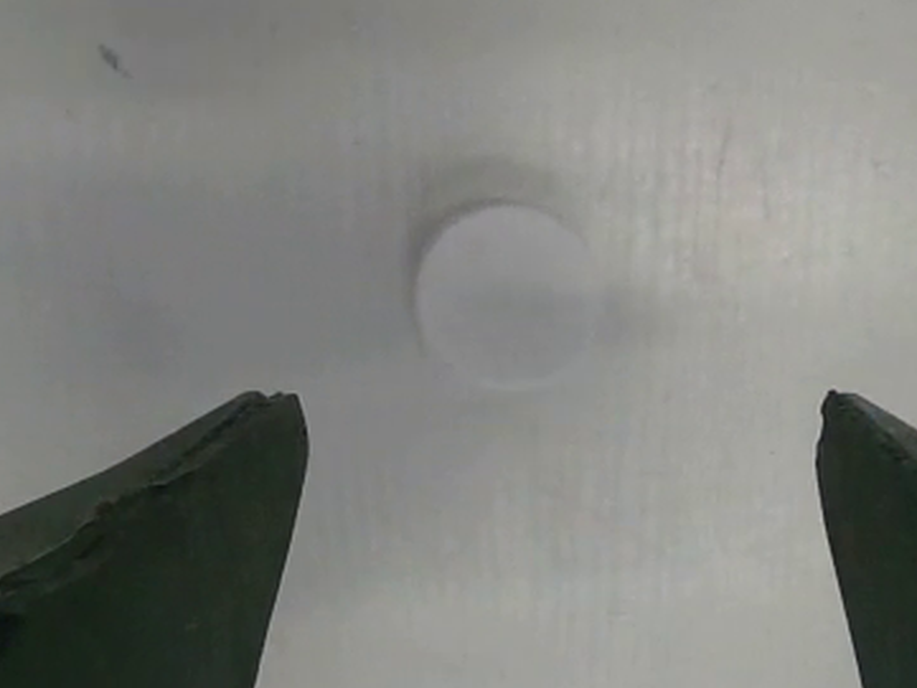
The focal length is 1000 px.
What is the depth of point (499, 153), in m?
0.212
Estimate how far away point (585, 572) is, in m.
0.227
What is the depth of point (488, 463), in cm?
22.1
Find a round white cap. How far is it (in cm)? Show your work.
Position in the image: (504, 290)
Opposite edges: (505, 204), (505, 389)
Size in pixels = 389 − 204 = 185 px
Physical size ≈ 3.9 cm
Distance from the camera = focal length × physical size / size in pixels = 1000 × 3.9 / 185 = 21.1 cm
